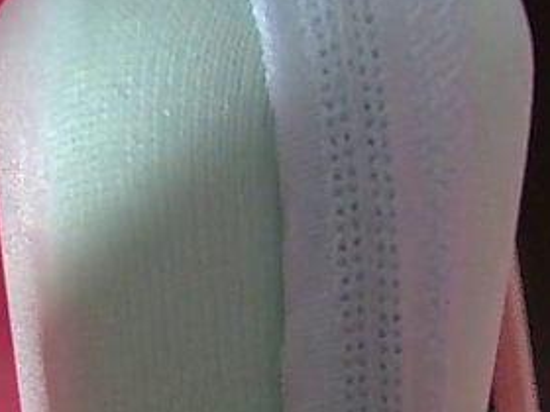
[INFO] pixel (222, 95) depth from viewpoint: 2.4 in
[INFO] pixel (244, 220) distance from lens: 2.5 in
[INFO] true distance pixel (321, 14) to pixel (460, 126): 0.6 in
